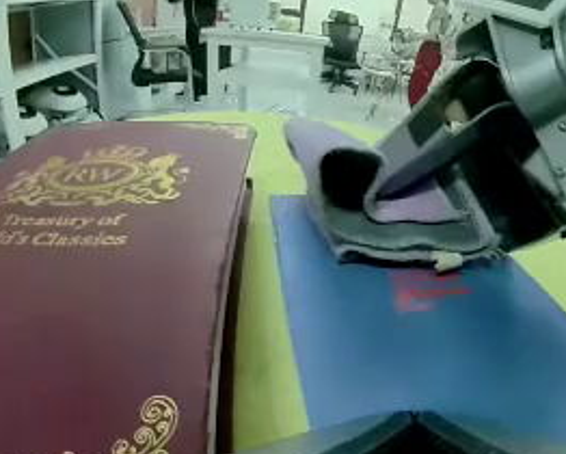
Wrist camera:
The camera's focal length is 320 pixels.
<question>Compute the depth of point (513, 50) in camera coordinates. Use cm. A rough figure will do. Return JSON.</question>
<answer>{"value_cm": 11}</answer>
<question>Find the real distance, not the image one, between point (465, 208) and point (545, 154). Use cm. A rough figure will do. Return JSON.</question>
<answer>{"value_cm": 6}</answer>
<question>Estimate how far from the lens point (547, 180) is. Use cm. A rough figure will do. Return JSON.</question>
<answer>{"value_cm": 12}</answer>
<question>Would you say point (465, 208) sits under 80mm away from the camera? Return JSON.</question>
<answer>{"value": false}</answer>
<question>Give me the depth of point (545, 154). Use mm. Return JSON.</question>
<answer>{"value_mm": 113}</answer>
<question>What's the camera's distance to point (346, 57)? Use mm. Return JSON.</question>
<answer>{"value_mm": 4959}</answer>
